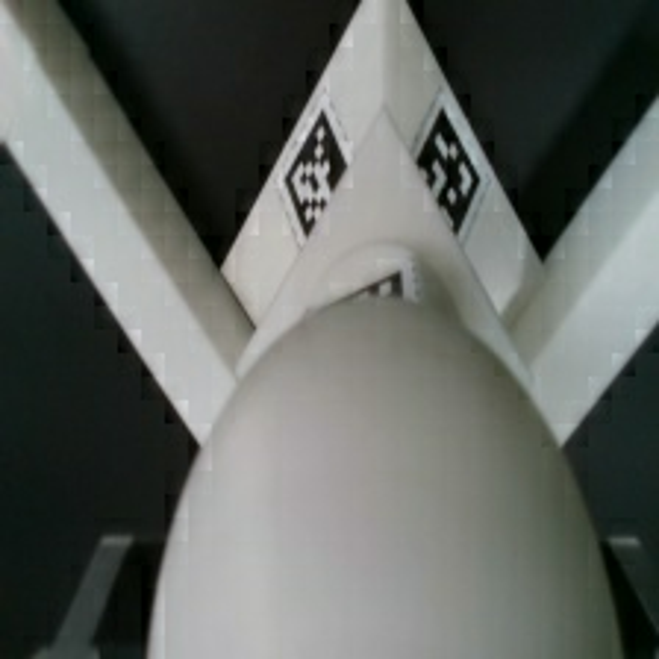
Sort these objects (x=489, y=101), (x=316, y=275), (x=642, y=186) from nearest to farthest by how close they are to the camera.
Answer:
(x=316, y=275) < (x=642, y=186) < (x=489, y=101)

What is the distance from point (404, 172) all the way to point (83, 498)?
0.583 ft

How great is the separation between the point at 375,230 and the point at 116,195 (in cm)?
8.9

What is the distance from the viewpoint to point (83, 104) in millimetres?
156

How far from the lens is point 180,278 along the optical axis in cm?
15.7

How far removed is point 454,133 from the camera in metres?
0.159

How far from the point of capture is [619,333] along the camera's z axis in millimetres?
148

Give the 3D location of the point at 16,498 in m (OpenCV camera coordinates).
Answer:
(-0.147, 0.045, 0.215)

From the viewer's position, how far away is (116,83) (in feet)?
0.577

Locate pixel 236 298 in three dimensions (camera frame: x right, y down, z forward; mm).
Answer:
(-37, -6, 177)

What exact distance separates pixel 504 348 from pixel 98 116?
5.44 inches

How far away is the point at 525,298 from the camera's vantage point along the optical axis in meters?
0.169

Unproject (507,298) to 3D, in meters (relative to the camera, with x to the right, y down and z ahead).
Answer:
(0.061, -0.005, 0.164)

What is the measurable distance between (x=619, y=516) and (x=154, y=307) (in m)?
0.190

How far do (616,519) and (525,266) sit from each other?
0.267 ft

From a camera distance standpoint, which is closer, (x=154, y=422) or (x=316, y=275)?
(x=316, y=275)

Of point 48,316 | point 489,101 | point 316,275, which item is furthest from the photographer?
point 48,316

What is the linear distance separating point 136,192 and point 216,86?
0.121 feet

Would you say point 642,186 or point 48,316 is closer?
point 642,186

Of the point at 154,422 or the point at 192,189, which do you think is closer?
the point at 192,189

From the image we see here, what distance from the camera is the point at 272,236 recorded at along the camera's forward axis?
0.169 m

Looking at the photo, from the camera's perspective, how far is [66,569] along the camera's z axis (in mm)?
221

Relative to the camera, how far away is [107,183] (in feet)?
0.492
